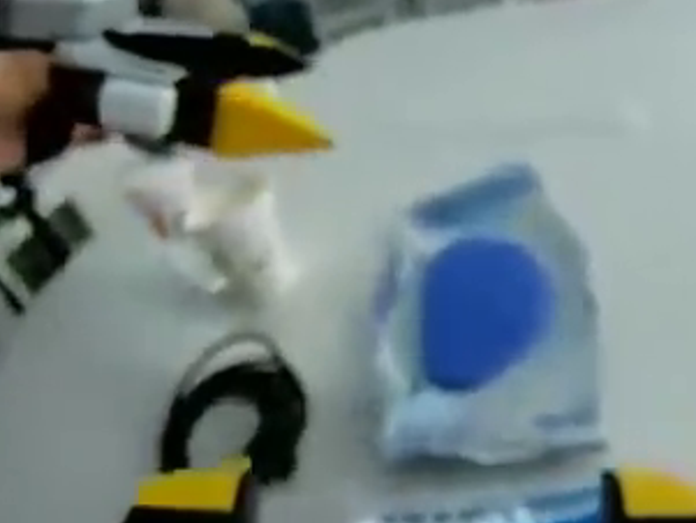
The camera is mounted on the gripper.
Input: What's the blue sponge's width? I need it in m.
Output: Probably around 0.075 meters.
